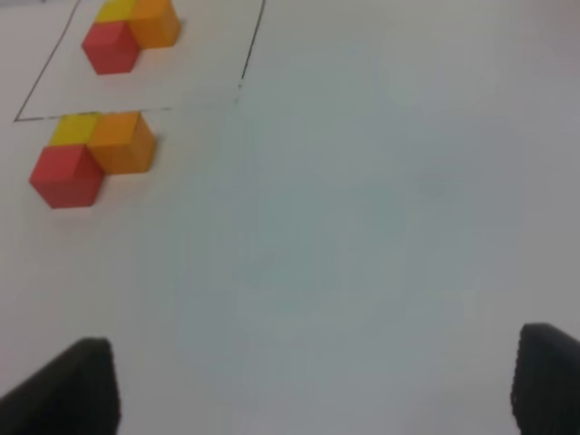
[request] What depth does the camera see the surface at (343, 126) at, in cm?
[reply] Maybe 50.9 centimeters.
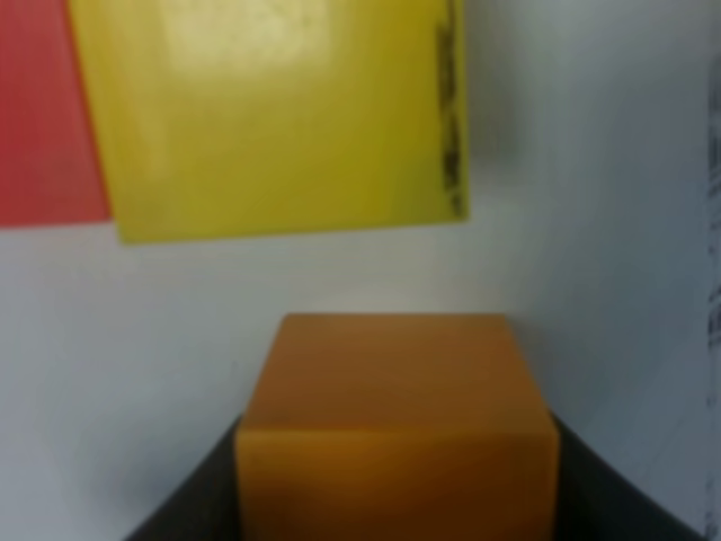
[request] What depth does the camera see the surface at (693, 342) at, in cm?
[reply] Maybe 11.9 centimeters.
